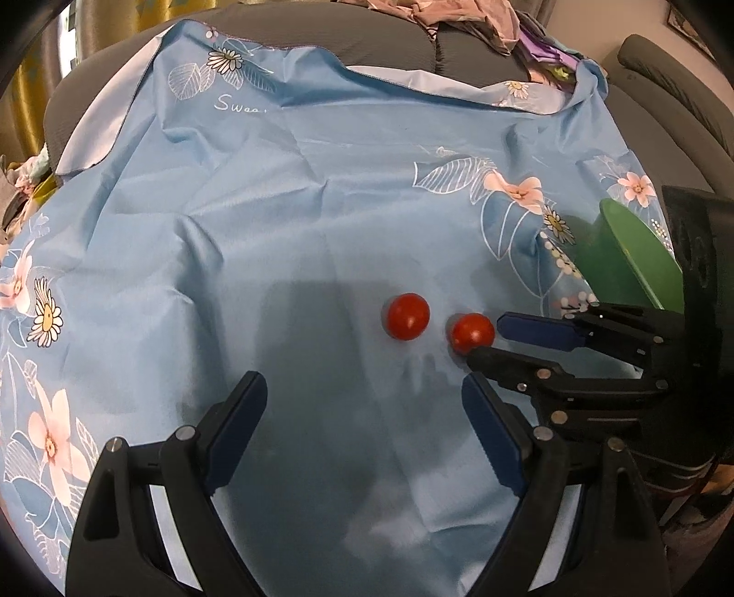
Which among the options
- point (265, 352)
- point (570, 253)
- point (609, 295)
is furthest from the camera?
point (570, 253)

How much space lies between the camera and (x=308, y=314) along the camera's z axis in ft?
0.567

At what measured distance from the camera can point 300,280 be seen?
7.27 inches

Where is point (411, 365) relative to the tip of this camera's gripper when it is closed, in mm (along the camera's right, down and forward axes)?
(27, 5, 35)

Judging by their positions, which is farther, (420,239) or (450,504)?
(420,239)

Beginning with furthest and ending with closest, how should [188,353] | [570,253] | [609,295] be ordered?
[570,253] > [609,295] > [188,353]

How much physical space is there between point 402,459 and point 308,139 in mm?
315

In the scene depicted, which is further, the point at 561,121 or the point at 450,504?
the point at 561,121

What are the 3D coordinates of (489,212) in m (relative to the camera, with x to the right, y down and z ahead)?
(0.113, -0.081, 0.236)

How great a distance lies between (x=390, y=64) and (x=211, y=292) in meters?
0.482

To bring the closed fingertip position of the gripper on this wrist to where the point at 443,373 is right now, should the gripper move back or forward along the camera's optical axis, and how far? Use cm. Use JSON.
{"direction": "forward", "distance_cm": 3.4}

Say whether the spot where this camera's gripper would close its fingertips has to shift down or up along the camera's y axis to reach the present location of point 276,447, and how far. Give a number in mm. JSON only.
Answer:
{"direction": "down", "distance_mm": 42}

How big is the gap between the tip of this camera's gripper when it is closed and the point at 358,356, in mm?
33

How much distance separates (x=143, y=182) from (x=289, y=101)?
0.256m

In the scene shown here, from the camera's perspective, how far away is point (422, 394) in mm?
156

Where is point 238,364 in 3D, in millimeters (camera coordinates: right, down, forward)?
(-75, 37, 147)

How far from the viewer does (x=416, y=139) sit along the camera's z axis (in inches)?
12.55

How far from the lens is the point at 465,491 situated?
0.125 meters

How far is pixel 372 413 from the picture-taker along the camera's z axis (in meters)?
0.146

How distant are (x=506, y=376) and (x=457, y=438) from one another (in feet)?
0.165

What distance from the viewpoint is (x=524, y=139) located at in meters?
0.369

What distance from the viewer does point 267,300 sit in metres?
0.173

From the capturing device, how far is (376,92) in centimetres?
38.9

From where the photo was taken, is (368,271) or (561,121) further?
(561,121)

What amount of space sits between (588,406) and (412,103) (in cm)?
51.4

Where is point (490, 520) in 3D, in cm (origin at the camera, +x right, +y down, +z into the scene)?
(7.0, 12.6, 11.2)

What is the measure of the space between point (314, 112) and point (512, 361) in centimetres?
39.7
